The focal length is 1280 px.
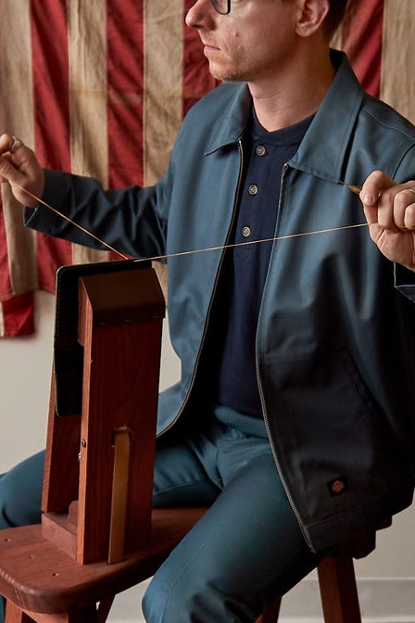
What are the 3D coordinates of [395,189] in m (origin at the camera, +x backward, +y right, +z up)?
(-1.72, 0.25, 0.16)

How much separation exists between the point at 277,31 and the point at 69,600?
963mm

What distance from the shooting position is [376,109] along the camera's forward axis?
2115 mm

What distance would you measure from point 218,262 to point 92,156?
78 centimetres

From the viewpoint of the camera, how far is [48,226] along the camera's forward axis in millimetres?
2350

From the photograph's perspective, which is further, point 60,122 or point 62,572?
point 60,122

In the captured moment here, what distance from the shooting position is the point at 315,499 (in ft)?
6.54

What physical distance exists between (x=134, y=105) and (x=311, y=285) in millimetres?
951

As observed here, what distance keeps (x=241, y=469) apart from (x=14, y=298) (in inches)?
39.6

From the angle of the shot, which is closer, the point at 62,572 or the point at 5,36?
the point at 62,572

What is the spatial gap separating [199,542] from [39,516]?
0.38 metres

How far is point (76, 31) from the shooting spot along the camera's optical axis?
281 cm

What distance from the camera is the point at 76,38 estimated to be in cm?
281

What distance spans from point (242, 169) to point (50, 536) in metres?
0.70

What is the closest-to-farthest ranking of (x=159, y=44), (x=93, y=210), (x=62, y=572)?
(x=62, y=572)
(x=93, y=210)
(x=159, y=44)

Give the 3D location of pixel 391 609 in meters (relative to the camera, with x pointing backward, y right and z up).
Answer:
(-3.13, 0.45, -0.73)

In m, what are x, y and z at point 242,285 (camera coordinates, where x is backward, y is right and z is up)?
(-2.17, 0.06, 0.04)

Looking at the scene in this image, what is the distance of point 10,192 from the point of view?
2842mm

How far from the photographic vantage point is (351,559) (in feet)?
7.20

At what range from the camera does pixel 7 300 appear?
2932 millimetres

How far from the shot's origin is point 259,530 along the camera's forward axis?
6.39ft

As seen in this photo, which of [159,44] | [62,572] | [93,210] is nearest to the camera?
[62,572]

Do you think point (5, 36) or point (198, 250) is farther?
point (5, 36)
